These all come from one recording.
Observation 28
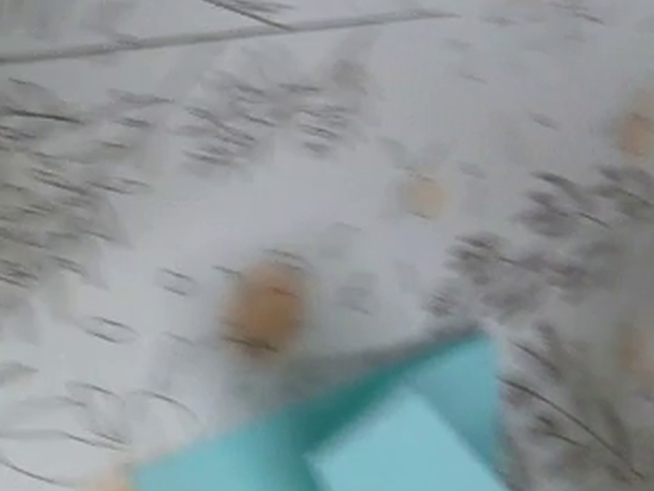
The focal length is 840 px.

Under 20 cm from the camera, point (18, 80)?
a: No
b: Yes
b
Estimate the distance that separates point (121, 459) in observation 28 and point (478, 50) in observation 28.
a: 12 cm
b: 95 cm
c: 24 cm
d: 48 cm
a
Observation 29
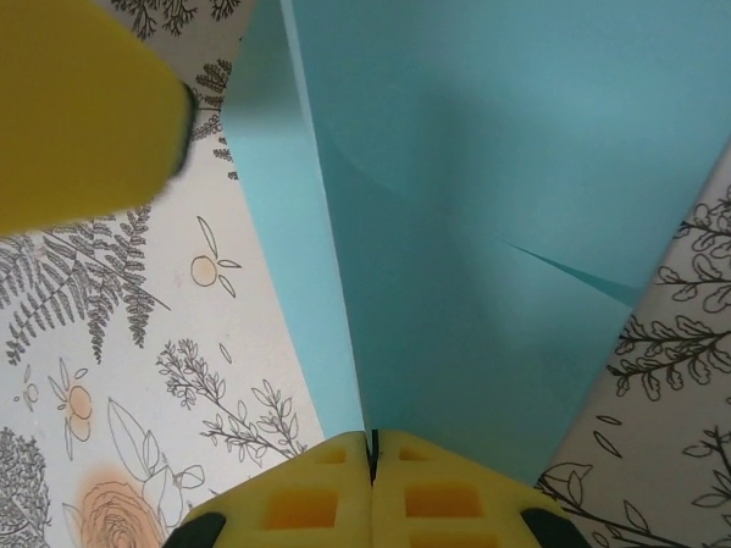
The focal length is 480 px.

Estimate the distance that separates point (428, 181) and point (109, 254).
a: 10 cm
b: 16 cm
a
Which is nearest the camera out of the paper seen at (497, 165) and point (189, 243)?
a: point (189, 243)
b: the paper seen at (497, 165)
b
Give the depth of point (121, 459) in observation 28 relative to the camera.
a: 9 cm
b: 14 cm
b
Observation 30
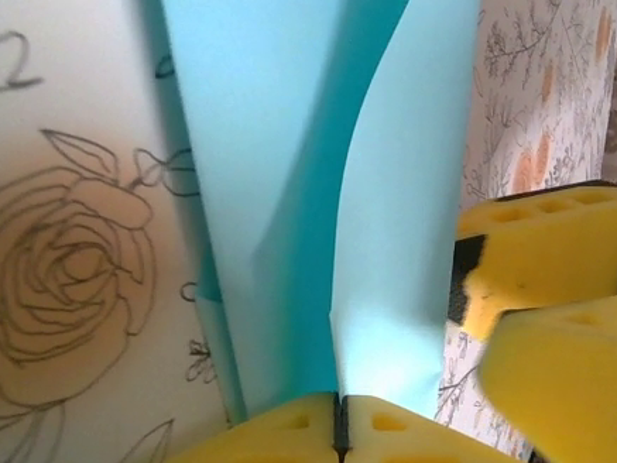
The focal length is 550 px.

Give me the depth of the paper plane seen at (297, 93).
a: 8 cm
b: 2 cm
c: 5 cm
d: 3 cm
a
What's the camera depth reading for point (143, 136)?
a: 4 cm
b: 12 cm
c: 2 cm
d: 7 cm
d
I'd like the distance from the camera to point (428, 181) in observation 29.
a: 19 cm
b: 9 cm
b
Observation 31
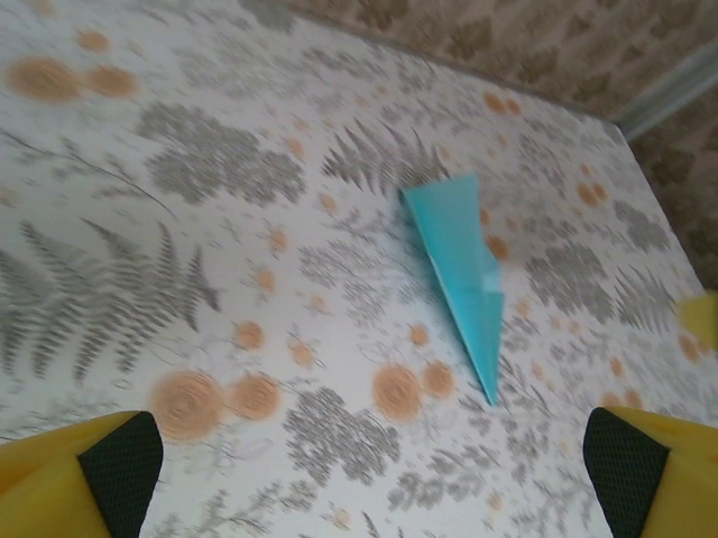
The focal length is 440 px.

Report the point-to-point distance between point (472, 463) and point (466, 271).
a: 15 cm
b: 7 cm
a
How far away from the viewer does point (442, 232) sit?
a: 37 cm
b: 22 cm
a
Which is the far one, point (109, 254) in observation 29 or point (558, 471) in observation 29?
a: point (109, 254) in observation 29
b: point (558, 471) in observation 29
a
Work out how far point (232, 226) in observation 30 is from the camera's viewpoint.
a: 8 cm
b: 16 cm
a
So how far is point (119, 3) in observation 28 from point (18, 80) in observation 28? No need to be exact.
2 cm
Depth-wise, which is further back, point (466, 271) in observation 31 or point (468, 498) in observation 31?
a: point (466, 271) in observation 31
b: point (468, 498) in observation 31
a
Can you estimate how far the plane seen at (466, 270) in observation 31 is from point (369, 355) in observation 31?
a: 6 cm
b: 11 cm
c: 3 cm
b
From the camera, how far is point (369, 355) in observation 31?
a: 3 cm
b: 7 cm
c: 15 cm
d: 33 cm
d
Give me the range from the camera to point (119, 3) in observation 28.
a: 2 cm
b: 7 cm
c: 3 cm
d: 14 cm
d
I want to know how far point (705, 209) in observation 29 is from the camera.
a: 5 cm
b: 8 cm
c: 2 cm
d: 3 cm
b
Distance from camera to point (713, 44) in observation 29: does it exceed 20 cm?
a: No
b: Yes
a
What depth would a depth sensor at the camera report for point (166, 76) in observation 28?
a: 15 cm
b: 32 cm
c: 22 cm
a
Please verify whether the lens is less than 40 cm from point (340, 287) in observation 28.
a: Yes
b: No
a
